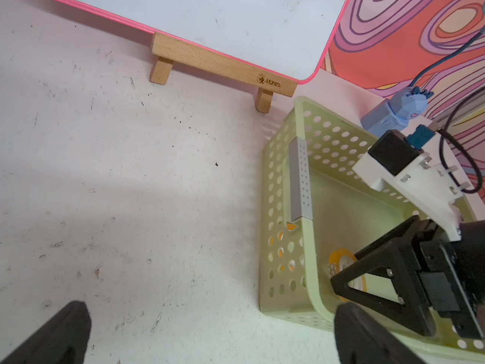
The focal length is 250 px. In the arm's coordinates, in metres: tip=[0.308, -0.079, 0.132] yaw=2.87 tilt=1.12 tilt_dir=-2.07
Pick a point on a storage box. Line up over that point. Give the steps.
Storage box: at (277, 193)
Going straight down, the gripper lands at: (144, 337)
Error right in the picture ≈ 0.111 m
Error up in the picture ≈ 0.120 m
Picture right, in the arm's axes = (cos(yaw), sin(yaw)) = (cos(2.87), sin(2.87)) = (-0.963, 0.268)
Picture up, in the arm's axes = (-sin(yaw), cos(yaw)) = (-0.268, -0.963)
Move = error right × picture right + error up × picture up = 0.111 × (-0.963, 0.268) + 0.120 × (-0.268, -0.963) = (-0.139, -0.086) m
Goal = tip + move = (0.308, -0.079) + (-0.139, -0.086) = (0.169, -0.165) m
Length of the move = √((-0.139)² + (-0.086)²) = 0.163 m
Already lined up (within 0.02 m)? 0.163 ≥ 0.02, so no
